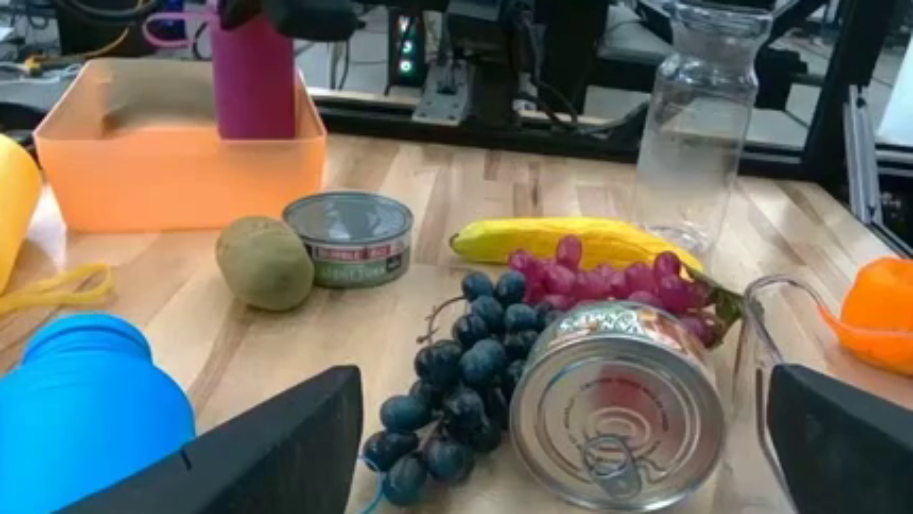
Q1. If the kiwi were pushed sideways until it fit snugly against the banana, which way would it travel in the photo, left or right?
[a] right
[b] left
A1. a

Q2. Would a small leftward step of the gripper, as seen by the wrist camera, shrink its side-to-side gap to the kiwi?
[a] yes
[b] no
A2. a

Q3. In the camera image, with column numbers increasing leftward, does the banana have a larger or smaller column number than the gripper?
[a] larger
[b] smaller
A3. b

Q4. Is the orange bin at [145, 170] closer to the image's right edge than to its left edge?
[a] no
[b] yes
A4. a

